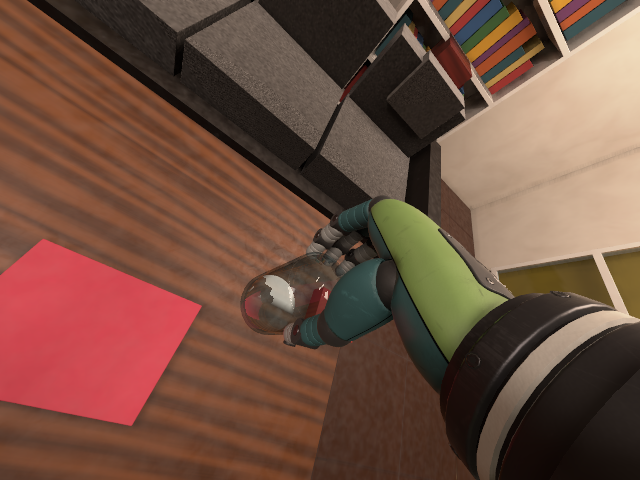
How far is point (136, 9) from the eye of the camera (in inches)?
33.33

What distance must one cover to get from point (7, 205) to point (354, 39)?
60.23 inches

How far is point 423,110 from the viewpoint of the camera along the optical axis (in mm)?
1371

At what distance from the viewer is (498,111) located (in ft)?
7.23

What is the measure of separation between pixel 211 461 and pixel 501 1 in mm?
2531

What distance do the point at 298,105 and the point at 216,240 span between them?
0.89 meters

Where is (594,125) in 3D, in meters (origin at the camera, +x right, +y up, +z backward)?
(2.542, 1.060, -2.082)

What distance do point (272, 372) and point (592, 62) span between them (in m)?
3.10

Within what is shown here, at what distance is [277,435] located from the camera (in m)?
0.57

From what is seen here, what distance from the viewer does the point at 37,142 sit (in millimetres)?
481

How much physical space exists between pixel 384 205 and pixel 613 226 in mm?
3131

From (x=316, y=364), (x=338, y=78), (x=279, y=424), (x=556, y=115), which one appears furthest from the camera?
(x=556, y=115)

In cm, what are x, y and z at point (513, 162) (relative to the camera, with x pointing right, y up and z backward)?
(219.2, 87.8, -254.7)

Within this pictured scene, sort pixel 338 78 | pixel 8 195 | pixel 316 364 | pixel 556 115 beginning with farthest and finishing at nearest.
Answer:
pixel 556 115 > pixel 338 78 > pixel 316 364 > pixel 8 195

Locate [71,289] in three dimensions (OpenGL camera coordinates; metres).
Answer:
(-0.482, -0.096, -0.436)

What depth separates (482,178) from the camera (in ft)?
9.20

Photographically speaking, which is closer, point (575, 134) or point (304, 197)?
point (304, 197)

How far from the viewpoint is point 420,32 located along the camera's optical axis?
5.648ft

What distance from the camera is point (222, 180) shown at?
69.6 cm

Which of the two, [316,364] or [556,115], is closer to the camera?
[316,364]

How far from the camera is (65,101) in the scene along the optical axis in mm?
531

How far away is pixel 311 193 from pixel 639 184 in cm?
294.5

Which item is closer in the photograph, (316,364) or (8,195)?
(8,195)
